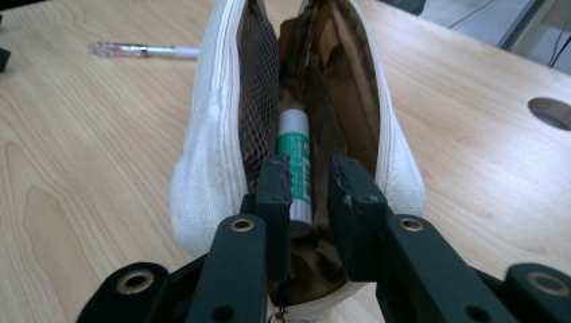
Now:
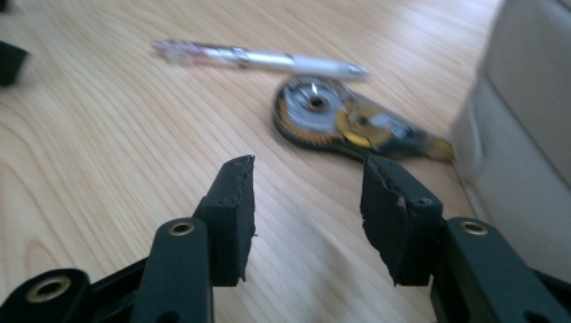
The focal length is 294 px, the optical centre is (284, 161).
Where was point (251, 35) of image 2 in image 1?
[158, 37]
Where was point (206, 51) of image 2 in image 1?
[121, 48]
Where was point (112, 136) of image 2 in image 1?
[57, 96]
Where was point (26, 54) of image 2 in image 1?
[9, 54]
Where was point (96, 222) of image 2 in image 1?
[41, 133]
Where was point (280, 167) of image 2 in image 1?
[150, 106]
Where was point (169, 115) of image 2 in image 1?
[92, 84]
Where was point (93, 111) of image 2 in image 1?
[47, 83]
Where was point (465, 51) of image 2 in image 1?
hidden
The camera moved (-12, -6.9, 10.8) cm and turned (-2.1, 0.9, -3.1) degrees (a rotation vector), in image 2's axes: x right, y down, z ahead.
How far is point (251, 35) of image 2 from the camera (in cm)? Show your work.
Match in image 1: (158, 37)
Lens distortion: small
With the camera's turn undone = (158, 37) rotated by (2.1, -0.9, 3.1) degrees = (158, 16)
Disparity in x = 158 − 251 = -93 px
Pixels from centre = 158 − 284 = -126 px
Depth = (focal length × move right − pixels from centre × move ahead) / disparity = (294 × (-12) − (-126) × 10.8) / (-93) = (-3528 − (-1360.8)) / (-93) = -2167.2 / (-93) = 23.3 cm
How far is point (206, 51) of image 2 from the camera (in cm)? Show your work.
Match in image 1: (121, 48)
Lens distortion: small
With the camera's turn undone = (121, 48) rotated by (2.1, -0.9, 3.1) degrees = (119, 25)
Disparity in x = 119 − 206 = -87 px
Pixels from centre = 119 − 284 = -165 px
Depth = (focal length × move right − pixels from centre × move ahead) / disparity = (294 × (-12) − (-165) × 10.8) / (-87) = (-3528 − (-1782)) / (-87) = -1746 / (-87) = 20.1 cm
